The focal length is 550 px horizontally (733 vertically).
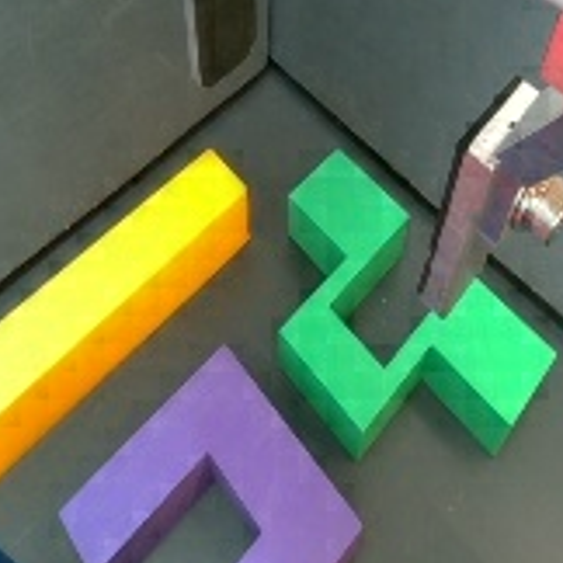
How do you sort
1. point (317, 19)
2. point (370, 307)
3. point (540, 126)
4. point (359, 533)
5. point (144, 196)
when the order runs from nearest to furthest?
point (540, 126) → point (359, 533) → point (370, 307) → point (144, 196) → point (317, 19)

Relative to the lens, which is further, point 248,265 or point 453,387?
point 248,265

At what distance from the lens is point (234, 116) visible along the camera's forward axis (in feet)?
1.353

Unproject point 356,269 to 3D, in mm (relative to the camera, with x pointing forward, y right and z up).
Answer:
(312, 43, 5)

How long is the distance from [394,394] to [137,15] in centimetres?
25.5

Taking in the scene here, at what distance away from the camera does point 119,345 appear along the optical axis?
0.313 m

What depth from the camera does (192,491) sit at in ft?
0.905

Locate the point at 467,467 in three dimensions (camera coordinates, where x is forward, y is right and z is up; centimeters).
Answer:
(29.1, 10.0, -7.5)

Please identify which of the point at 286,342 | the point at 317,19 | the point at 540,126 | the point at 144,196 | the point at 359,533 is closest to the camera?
the point at 540,126

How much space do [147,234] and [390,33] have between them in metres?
0.200

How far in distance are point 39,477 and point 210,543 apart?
96mm

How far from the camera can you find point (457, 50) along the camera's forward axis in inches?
13.94

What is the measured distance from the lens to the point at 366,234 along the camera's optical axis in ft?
1.059

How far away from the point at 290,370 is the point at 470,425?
102 mm

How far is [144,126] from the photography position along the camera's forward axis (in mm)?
380

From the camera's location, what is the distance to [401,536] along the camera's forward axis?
0.275 meters

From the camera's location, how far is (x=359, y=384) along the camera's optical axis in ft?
0.918

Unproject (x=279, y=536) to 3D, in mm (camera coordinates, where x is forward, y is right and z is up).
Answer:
(247, -1, -86)

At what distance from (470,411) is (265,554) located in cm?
12.4

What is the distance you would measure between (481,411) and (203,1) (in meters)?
0.218

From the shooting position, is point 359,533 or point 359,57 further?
point 359,57

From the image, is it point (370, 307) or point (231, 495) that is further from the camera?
point (370, 307)

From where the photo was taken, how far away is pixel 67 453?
11.68 inches
